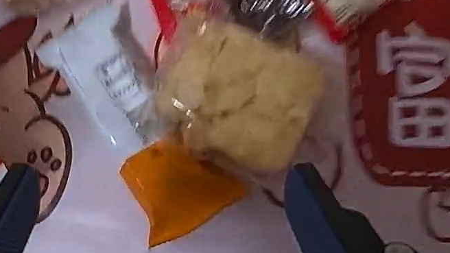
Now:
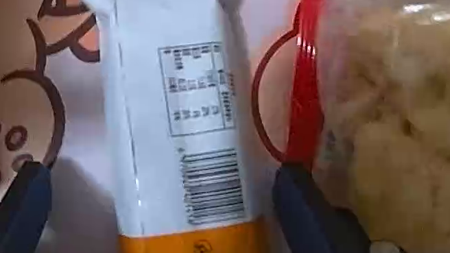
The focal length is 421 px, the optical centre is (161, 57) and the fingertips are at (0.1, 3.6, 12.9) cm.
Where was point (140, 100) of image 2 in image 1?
[95, 97]
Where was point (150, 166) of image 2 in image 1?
[114, 126]
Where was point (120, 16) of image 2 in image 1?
[69, 64]
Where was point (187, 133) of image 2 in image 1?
[123, 101]
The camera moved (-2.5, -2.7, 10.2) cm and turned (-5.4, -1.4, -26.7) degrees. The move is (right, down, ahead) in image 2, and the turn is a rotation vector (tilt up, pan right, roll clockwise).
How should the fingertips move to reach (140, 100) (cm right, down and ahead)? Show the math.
In image 1: (95, 97)
Lens distortion: small
Without the rotation = (95, 97) rotated by (5.4, 1.4, 26.7) degrees = (103, 27)
Parallax in y = 27 − 100 = -73 px
Pixels from centre = 27 − 57 = -30 px
Depth = (focal length × move down − pixels from centre × move ahead) ÷ parallax = (421 × (-2.7) − (-30) × 10.2) ÷ (-73) = (-1136.7 − (-306)) ÷ (-73) = -830.7 ÷ (-73) = 11.4 cm
Right of the camera = (x − centre x) × depth ÷ focal length = (140 − 161) × 11.4 ÷ 421 = -0.6 cm
Down from the camera = (y − centre y) × depth ÷ focal length = (100 − 57) × 11.4 ÷ 421 = 1.2 cm
Offset = (right, down, depth) − fingertips = (-0.6, 1.2, 11.4) − (0.1, 3.6, 12.9) = (-0.7, -2.4, -1.5) cm
Between the fingers? no
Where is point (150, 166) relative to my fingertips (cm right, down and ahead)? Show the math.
In image 1: (114, 126)
Lens distortion: small
Without the rotation = (114, 126) rotated by (5.4, 1.4, 26.7) degrees = (108, 61)
Parallax in y = 61 − 166 = -105 px
Pixels from centre = 61 − 57 = 4 px
Depth = (focal length × move down − pixels from centre × move ahead) ÷ parallax = (421 × (-2.7) − 4 × 10.2) ÷ (-105) = (-1136.7 − 40.8) ÷ (-105) = -1177.5 ÷ (-105) = 11.2 cm
Right of the camera = (x − centre x) × depth ÷ focal length = (150 − 161) × 11.2 ÷ 421 = -0.3 cm
Down from the camera = (y − centre y) × depth ÷ focal length = (166 − 57) × 11.2 ÷ 421 = 2.9 cm
Offset = (right, down, depth) − fingertips = (-0.3, 2.9, 11.2) − (0.1, 3.6, 12.9) = (-0.4, -0.7, -1.7) cm
Between the fingers? maybe
